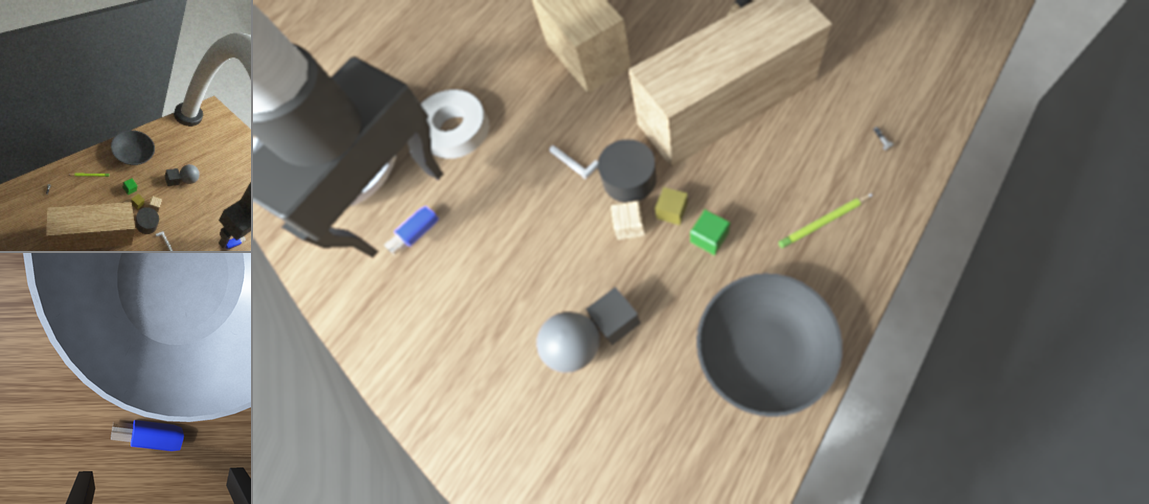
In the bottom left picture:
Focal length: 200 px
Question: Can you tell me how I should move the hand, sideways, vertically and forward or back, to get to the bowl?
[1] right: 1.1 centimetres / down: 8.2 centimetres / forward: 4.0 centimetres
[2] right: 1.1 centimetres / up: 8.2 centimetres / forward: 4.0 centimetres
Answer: [2] right: 1.1 centimetres / up: 8.2 centimetres / forward: 4.0 centimetres

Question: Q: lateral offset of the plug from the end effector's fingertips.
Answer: Left: 0.6 centimetres.

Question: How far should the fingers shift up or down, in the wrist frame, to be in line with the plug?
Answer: Up: 0.9 centimetres.

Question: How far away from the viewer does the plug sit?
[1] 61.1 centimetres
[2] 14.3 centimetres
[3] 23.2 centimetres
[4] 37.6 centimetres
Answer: [2] 14.3 centimetres

